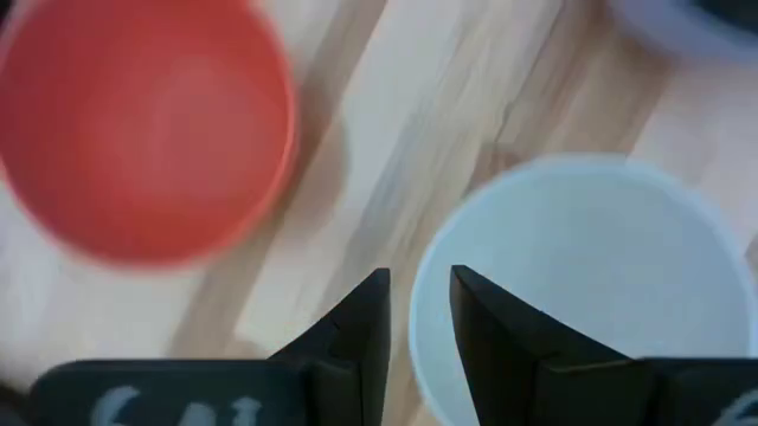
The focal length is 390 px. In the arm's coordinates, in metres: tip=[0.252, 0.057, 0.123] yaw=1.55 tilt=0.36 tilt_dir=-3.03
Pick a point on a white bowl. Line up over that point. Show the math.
White bowl: at (598, 240)
Where the gripper would land: (410, 249)
Offset right in the image ≈ 0.093 m
Offset up in the image ≈ 0.008 m
Image right, in the arm's axes = (cos(yaw), sin(yaw)) = (cos(1.55), sin(1.55)) = (0.021, 1.000)
Image up, in the arm's axes = (-sin(yaw), cos(yaw)) = (-1.000, 0.021)
Move = offset right · image right + offset up · image up = 0.093 · (0.021, 1.000) + 0.008 · (-1.000, 0.021) = (-0.006, 0.093) m
Target = tip + move = (0.252, 0.057) + (-0.006, 0.093) = (0.246, 0.150) m
Length of the move = √((-0.006)² + 0.093²) = 0.093 m
Lined up before moving (within 0.02 m)? 0.093 ≥ 0.02, so no
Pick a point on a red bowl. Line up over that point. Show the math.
Red bowl: at (148, 147)
Where the gripper would land: (410, 249)
Offset right in the image ≈ -0.163 m
Offset up in the image ≈ 0.066 m
Image right, in the arm's axes = (cos(yaw), sin(yaw)) = (cos(1.55), sin(1.55)) = (0.021, 1.000)
Image up, in the arm's axes = (-sin(yaw), cos(yaw)) = (-1.000, 0.021)
Move = offset right · image right + offset up · image up = -0.163 · (0.021, 1.000) + 0.066 · (-1.000, 0.021) = (-0.069, -0.162) m
Target = tip + move = (0.252, 0.057) + (-0.069, -0.162) = (0.183, -0.105) m
Length of the move = √((-0.069)² + (-0.162)²) = 0.176 m
Lined up before moving (within 0.02 m)? 0.176 ≥ 0.02, so no
